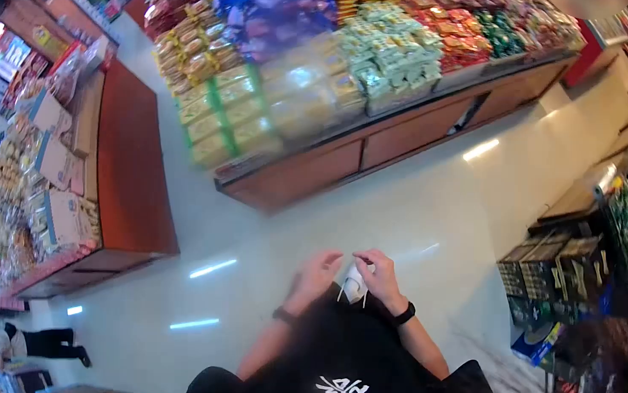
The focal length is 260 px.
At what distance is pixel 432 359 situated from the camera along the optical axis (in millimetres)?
416

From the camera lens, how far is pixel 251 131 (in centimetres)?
75.7

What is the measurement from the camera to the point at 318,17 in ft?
2.311

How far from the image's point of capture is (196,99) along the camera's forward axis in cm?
70.4

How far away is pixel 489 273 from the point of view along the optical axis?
1300mm

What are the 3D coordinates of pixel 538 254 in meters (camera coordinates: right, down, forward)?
(1.145, 0.302, 0.934)

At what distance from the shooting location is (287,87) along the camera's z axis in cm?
71.9

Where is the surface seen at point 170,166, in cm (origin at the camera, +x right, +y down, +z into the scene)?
(-115.3, -23.8, 187.4)

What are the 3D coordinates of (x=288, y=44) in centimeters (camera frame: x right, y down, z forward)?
(-7.3, -46.5, 70.2)

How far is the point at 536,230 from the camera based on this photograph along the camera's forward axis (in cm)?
123.2

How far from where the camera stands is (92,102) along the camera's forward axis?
1.074m

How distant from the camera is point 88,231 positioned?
2.935ft
